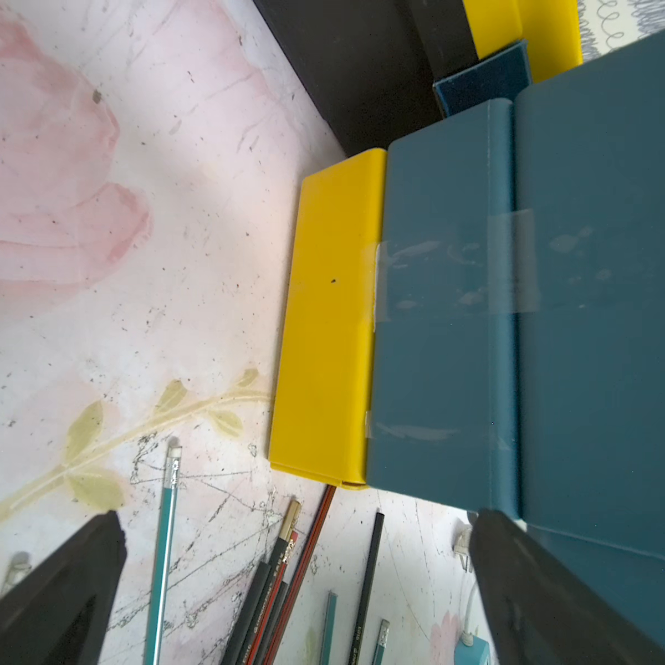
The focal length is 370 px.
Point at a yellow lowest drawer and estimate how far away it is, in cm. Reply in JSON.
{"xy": [318, 446], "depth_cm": 22.1}
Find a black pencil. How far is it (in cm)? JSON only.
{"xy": [377, 527], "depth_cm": 35.9}
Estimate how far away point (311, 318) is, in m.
0.25
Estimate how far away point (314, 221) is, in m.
0.27
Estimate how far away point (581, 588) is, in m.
0.07
